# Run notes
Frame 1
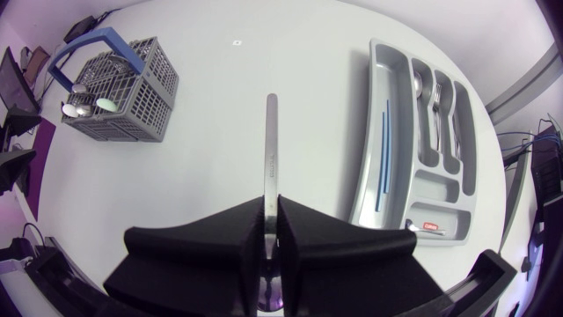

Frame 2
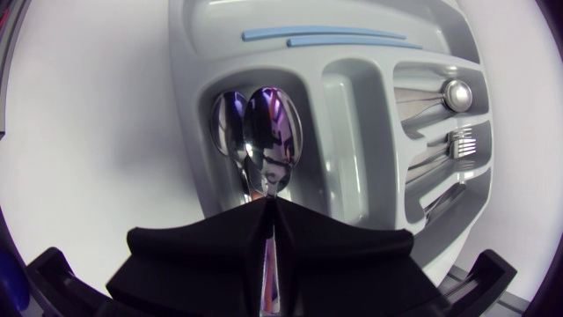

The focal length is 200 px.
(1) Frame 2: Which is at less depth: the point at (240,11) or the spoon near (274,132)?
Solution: The spoon near (274,132).
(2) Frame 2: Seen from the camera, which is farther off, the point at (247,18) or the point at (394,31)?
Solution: The point at (394,31).
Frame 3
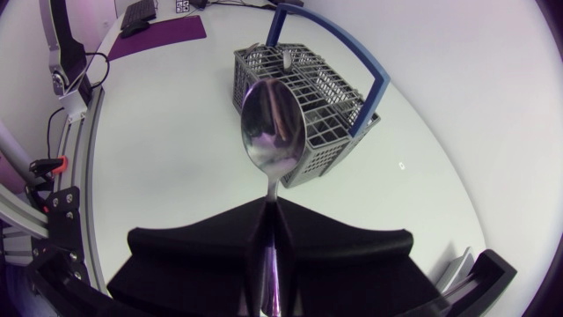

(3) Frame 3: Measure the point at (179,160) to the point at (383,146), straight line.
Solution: 42.3 cm.
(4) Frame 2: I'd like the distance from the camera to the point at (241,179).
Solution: 12.4 cm.
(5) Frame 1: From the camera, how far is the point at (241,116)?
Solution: 32.9 cm.
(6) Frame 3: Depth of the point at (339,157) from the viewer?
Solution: 30.1 cm.
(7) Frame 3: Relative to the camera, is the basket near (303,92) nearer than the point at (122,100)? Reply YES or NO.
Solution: YES.
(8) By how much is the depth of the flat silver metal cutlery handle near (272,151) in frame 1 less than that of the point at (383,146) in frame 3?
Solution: 30.8 cm.
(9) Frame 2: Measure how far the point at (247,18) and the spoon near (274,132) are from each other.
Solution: 10.0 cm.
